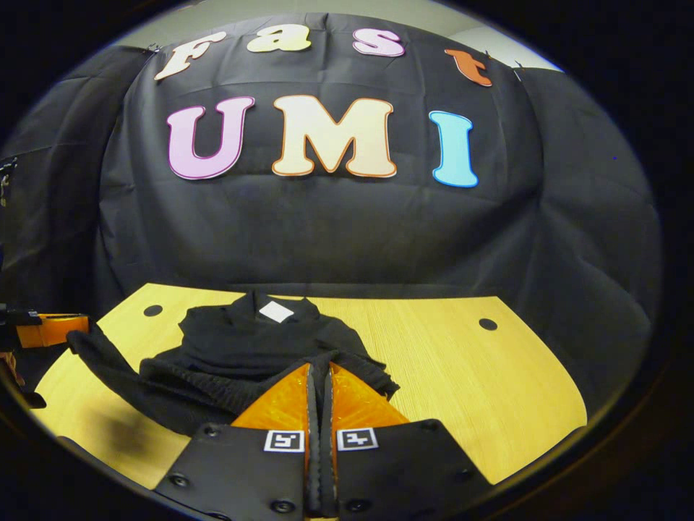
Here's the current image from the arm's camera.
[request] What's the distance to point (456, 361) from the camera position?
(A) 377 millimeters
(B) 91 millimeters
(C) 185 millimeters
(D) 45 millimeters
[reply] (A)
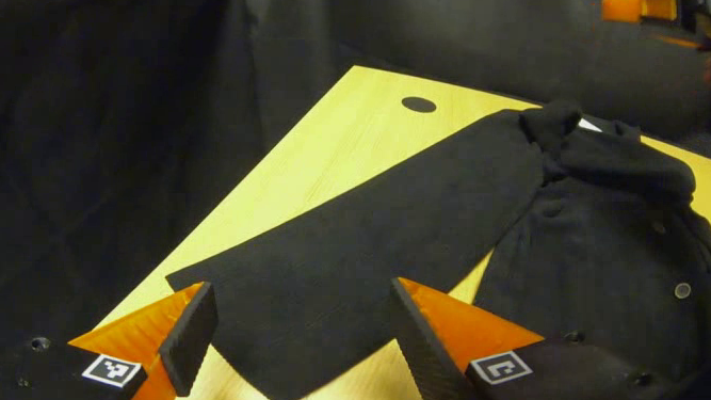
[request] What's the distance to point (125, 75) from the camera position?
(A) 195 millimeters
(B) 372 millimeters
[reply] (B)
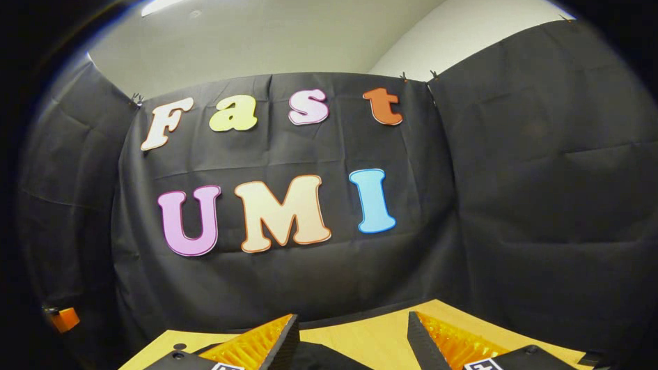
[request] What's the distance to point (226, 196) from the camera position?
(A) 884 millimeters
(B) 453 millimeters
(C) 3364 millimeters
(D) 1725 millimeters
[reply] (A)
